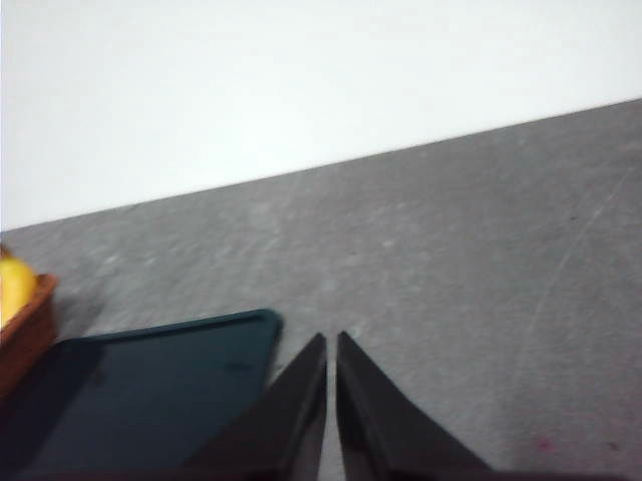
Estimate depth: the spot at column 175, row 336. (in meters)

roughly 0.455 m

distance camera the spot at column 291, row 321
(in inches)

roughly 16.9 in

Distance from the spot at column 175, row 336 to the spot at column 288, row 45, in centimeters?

roughly 43.3 cm

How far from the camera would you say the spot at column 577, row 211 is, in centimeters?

roughly 45.6 cm

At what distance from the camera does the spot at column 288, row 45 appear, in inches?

roughly 25.5 in

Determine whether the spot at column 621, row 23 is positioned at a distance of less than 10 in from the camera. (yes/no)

no

